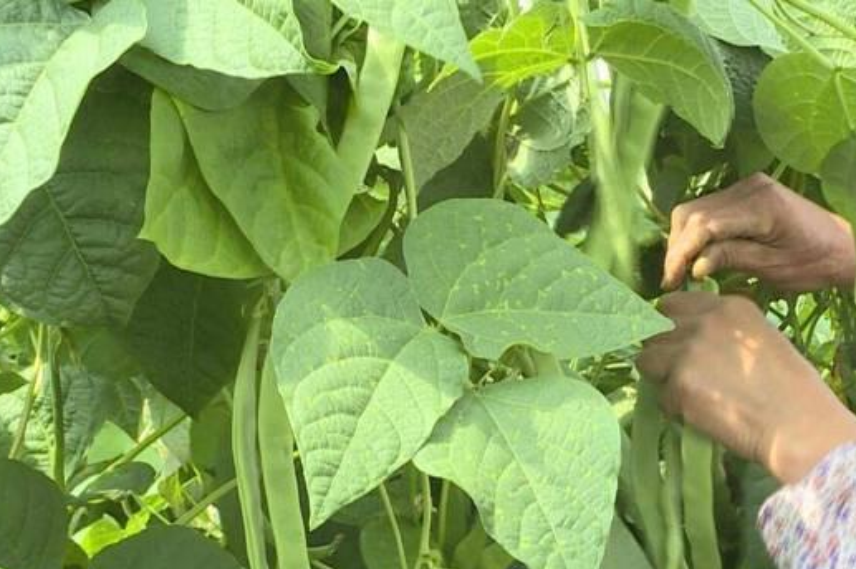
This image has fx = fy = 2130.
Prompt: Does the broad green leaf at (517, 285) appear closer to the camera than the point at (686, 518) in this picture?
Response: Yes.

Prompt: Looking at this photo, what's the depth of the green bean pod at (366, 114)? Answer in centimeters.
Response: 112.7 cm.

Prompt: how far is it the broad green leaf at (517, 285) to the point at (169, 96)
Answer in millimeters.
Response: 206 mm.

